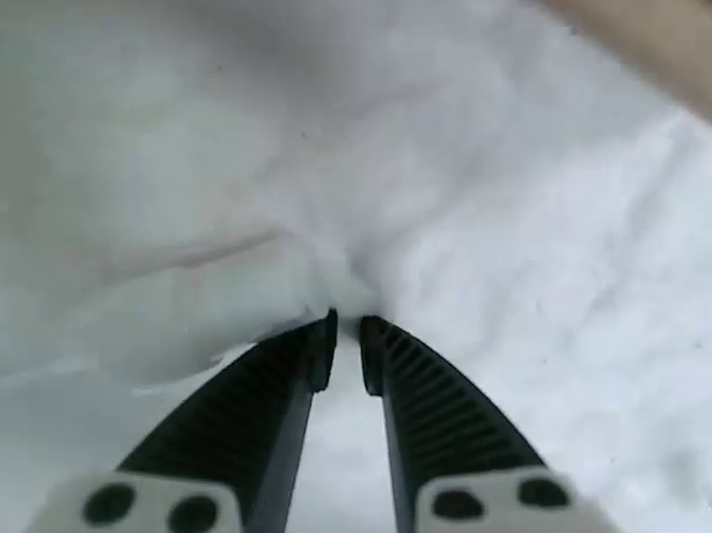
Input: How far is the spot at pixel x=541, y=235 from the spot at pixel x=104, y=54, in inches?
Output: About 3.7 in.
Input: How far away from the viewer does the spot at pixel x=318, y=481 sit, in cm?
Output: About 16.7 cm.
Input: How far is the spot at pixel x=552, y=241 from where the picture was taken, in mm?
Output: About 113 mm.
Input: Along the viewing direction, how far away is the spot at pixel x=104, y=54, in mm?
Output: About 98 mm.
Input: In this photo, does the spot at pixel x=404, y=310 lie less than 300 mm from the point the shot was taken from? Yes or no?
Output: Yes.
